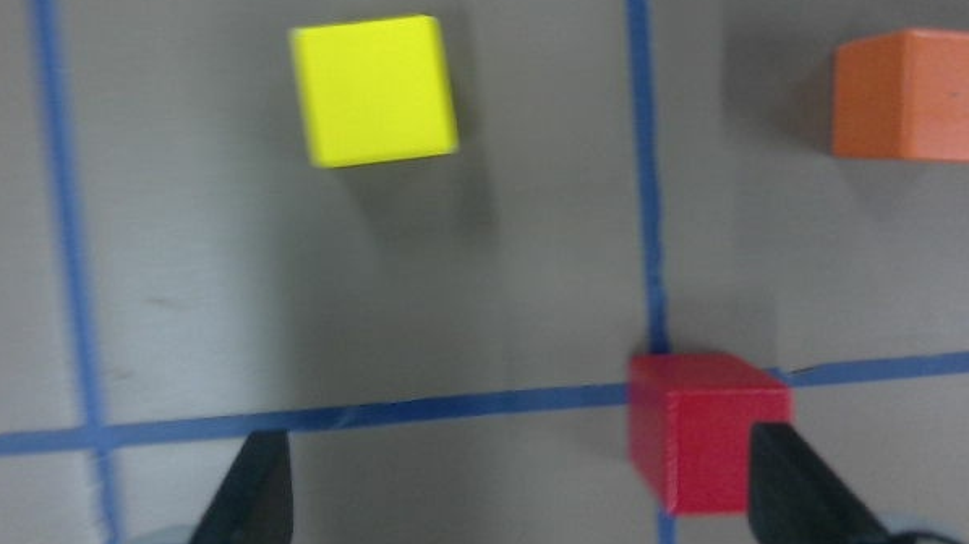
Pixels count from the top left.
30 cm forward along the gripper axis — would that still leave it short of the orange block at [901, 81]?
a: Yes b: No
Answer: b: No
how much distance between gripper fingers and the red block at [697, 403]
a: 7.8 cm b: 14.7 cm
Answer: b: 14.7 cm
What left-right shift would put the TCP in line with the orange block at [901, 81]?
a: left: 15.5 cm b: right: 15.5 cm
Answer: b: right: 15.5 cm
